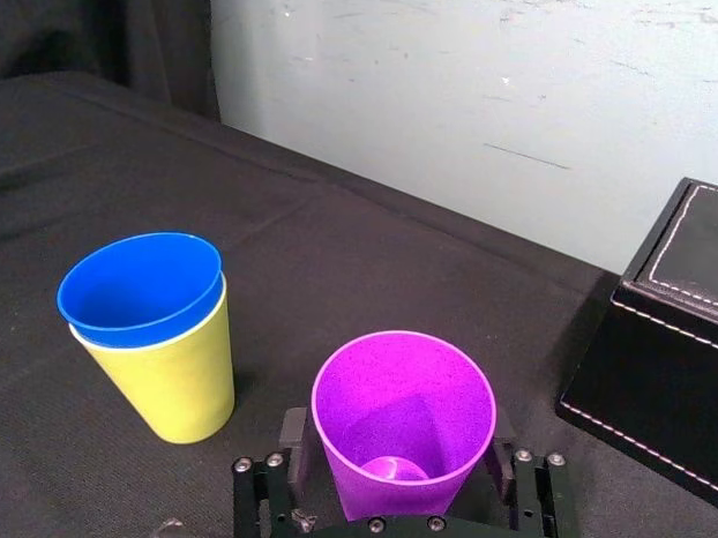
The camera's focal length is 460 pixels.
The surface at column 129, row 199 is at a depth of 419mm.
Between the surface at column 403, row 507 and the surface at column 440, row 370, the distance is 54mm.
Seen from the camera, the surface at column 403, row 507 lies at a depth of 150mm.
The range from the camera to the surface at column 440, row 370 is 183mm.
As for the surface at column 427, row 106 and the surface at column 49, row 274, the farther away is the surface at column 427, row 106.
